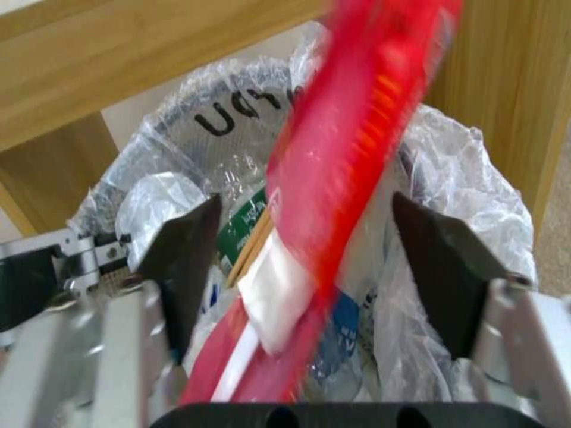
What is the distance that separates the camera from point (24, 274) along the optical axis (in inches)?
6.67

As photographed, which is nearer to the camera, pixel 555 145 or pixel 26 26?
pixel 26 26

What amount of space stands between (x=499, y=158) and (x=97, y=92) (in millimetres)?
584

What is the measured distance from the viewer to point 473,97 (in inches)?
18.88

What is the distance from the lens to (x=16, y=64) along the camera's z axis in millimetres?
294

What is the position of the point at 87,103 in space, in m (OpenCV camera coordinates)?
(-0.223, -0.092, 0.324)

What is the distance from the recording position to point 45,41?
29.3 centimetres

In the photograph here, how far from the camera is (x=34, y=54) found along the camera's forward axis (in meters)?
0.295

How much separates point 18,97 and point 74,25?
0.086 m

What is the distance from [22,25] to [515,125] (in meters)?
0.618

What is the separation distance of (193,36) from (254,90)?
173 mm

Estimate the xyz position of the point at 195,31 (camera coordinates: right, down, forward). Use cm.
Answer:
(-10.2, -15.4, 32.7)

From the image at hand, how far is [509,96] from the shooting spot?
420mm

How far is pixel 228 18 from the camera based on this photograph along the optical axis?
1.091 ft

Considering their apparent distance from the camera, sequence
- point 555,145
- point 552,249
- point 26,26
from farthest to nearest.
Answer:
point 552,249
point 555,145
point 26,26

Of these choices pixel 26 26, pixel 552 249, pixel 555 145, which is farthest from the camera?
pixel 552 249

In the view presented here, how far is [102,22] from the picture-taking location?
29.9cm

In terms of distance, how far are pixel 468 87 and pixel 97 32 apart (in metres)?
0.538

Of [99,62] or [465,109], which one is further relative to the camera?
[465,109]

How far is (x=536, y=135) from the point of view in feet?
1.316

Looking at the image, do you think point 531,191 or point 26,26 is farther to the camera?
point 531,191

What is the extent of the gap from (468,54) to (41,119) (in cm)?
59.4

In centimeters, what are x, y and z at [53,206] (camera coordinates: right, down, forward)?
(-29.1, -0.5, 36.1)
